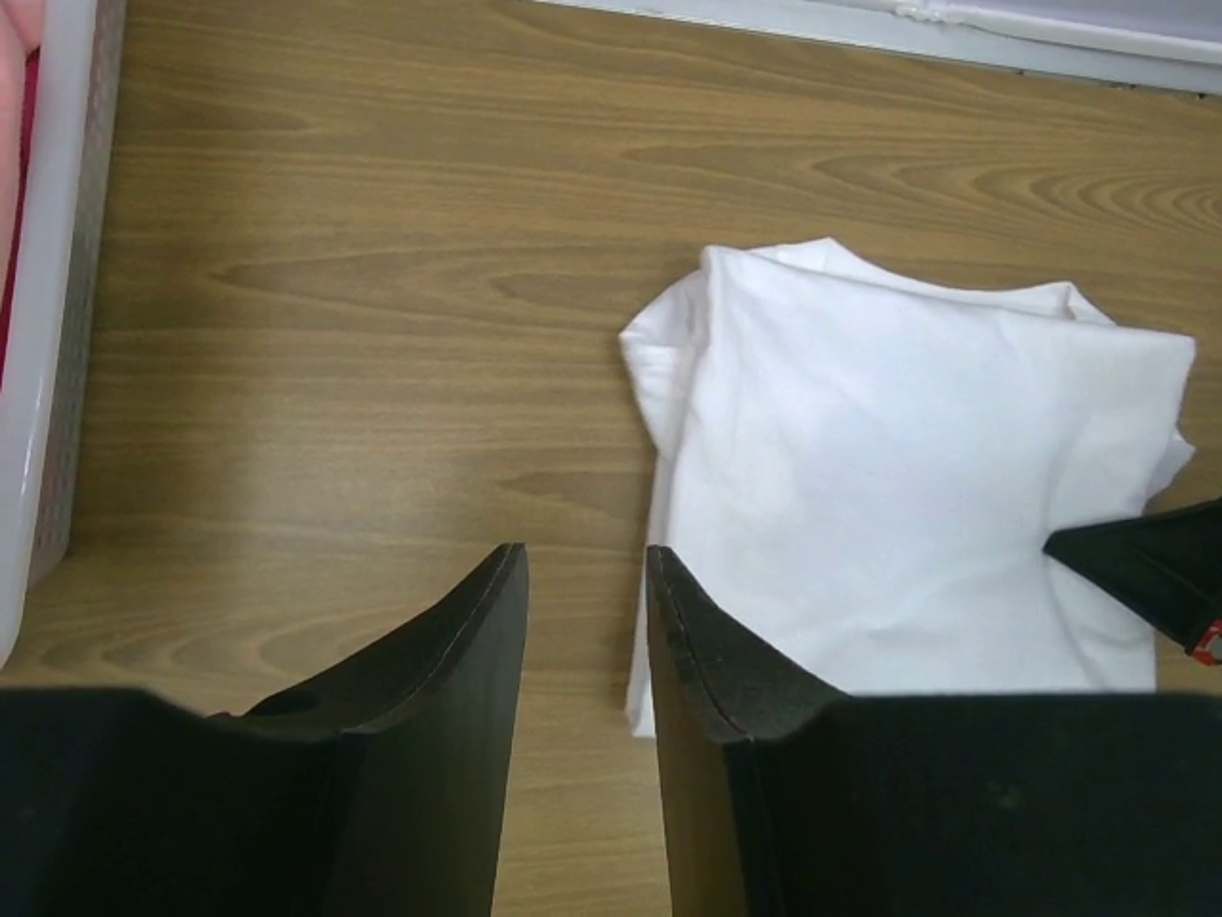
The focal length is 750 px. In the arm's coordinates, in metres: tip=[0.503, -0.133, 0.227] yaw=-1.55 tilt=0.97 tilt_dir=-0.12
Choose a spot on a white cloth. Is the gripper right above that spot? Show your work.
White cloth: at (875, 438)
Where the gripper would land: (517, 542)
Error right in the image ≈ 0.172 m
Error up in the image ≈ 0.049 m
Image right, in the arm's axes = (cos(yaw), sin(yaw)) = (cos(-1.55), sin(-1.55)) = (0.021, -1.000)
Image up, in the arm's axes = (-sin(yaw), cos(yaw)) = (1.000, 0.021)
Move = error right × image right + error up × image up = 0.172 × (0.021, -1.000) + 0.049 × (1.000, 0.021) = (0.053, -0.171) m
Goal = tip + move = (0.503, -0.133) + (0.053, -0.171) = (0.556, -0.304) m
Distance to move = √(0.053² + (-0.171)²) = 0.179 m
Lined up (within 0.02 m)? 0.179 ≥ 0.02, so no
